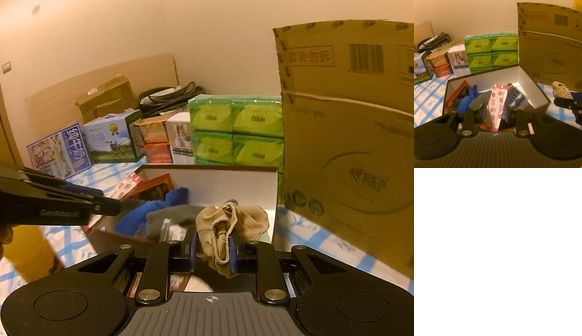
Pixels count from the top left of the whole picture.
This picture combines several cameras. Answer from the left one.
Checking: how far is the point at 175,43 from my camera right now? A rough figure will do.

1635 millimetres

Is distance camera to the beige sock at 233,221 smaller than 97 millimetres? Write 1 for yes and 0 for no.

0

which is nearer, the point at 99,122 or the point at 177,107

The point at 99,122

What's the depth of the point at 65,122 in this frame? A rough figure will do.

1409 millimetres

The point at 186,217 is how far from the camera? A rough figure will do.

426 millimetres

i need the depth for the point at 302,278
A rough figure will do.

67 millimetres

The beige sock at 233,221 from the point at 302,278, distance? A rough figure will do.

69 millimetres

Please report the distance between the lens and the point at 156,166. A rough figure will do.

530 millimetres

